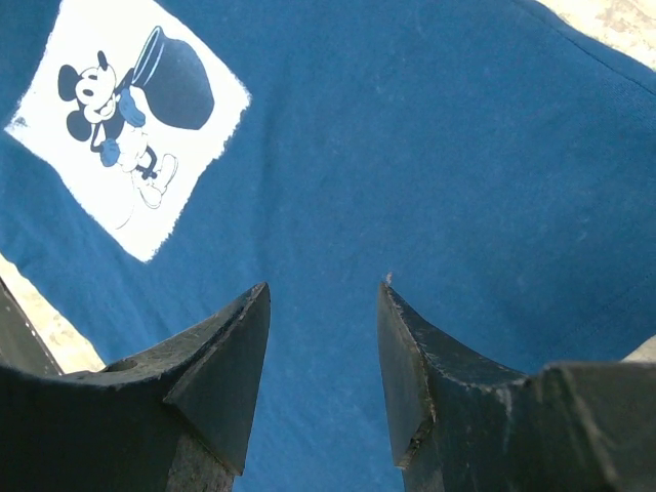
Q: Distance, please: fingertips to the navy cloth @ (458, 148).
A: 0.126 m
